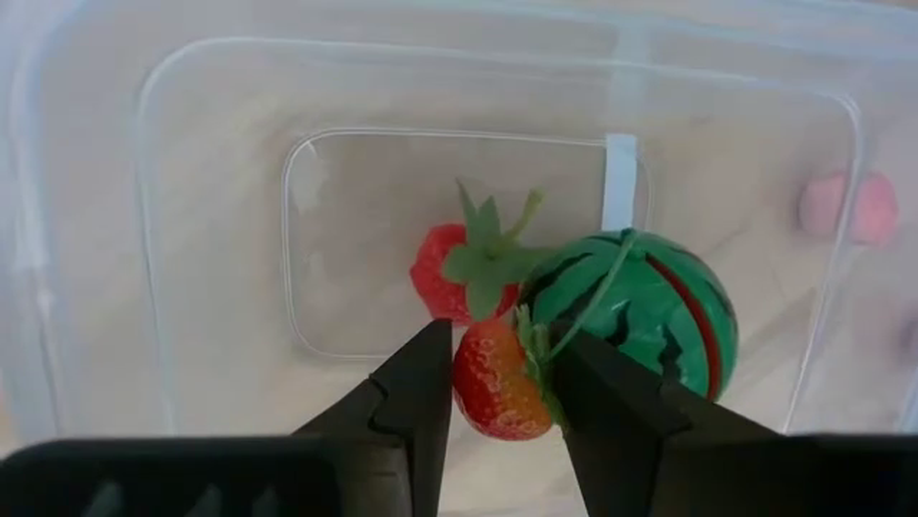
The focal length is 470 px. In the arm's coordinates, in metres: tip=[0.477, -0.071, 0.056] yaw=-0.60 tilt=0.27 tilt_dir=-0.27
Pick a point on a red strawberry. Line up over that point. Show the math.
Red strawberry: at (448, 273)
Spot straight below the gripper: (505, 343)
Gap right in the image ≈ -0.005 m
Gap up in the image ≈ 0.007 m
Image right, in the arm's axes = (cos(yaw), sin(yaw)) = (cos(-0.60), sin(-0.60)) = (0.825, -0.565)
Image up, in the arm's axes = (-sin(yaw), cos(yaw)) = (0.565, 0.825)
Move = gap right × image right + gap up × image up = -0.005 × (0.825, -0.565) + 0.007 × (0.565, 0.825) = (0.000, 0.009) m
Goal = tip + move = (0.477, -0.071) + (0.000, 0.009) = (0.477, -0.062) m
Distance to move = √(0.000² + 0.009²) = 0.009 m
Lined up before moving (within 0.02 m)? 0.009 < 0.02, so yes
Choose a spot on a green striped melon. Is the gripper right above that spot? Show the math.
Green striped melon: at (646, 305)
Spot straight below the gripper: (505, 343)
Gap right in the image ≈ 0.035 m
Gap up in the image ≈ 0.007 m
Image right, in the arm's axes = (cos(yaw), sin(yaw)) = (cos(-0.60), sin(-0.60)) = (0.825, -0.565)
Image up, in the arm's axes = (-sin(yaw), cos(yaw)) = (0.565, 0.825)
Move = gap right × image right + gap up × image up = 0.035 × (0.825, -0.565) + 0.007 × (0.565, 0.825) = (0.033, -0.014) m
Goal = tip + move = (0.477, -0.071) + (0.033, -0.014) = (0.510, -0.085) m
Distance to move = √(0.033² + (-0.014)²) = 0.036 m
Lined up (within 0.02 m)? 0.036 ≥ 0.02, so no
